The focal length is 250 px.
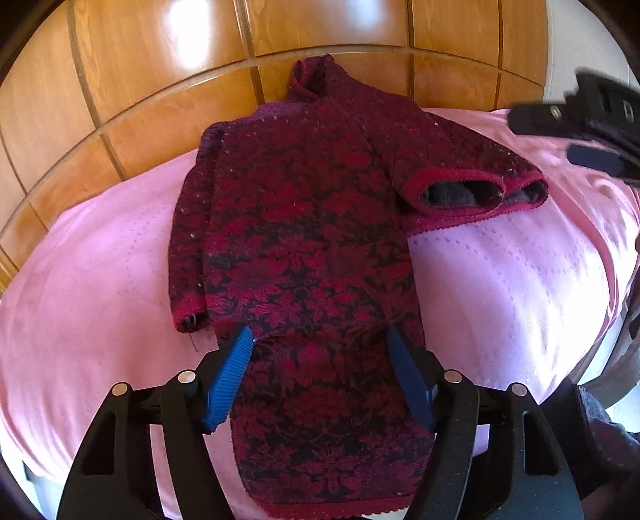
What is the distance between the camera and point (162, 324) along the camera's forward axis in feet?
0.48

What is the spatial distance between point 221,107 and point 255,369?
527 mm

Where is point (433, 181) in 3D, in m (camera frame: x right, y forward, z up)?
(0.065, 0.126, 0.048)

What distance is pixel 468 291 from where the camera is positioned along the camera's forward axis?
137 millimetres

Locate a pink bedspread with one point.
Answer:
[88,303]

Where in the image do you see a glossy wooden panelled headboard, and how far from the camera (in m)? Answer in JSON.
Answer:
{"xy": [200, 72], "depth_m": 0.345}

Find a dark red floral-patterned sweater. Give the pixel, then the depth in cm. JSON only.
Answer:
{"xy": [304, 224], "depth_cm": 14.8}

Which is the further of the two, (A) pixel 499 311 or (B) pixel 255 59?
(B) pixel 255 59

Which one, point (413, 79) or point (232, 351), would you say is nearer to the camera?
point (232, 351)

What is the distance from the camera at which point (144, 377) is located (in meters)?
0.12

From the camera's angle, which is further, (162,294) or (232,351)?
(162,294)

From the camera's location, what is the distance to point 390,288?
4.83 inches

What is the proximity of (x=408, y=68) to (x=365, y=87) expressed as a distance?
0.24 meters

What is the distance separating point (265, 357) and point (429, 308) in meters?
0.10

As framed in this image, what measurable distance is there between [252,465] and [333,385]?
0.06 meters

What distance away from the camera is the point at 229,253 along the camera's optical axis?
0.14m

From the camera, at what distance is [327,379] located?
104 mm

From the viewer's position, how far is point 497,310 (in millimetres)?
125

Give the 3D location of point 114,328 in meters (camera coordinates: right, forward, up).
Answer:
(-0.174, 0.147, -0.055)

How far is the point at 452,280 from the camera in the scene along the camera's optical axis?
143mm
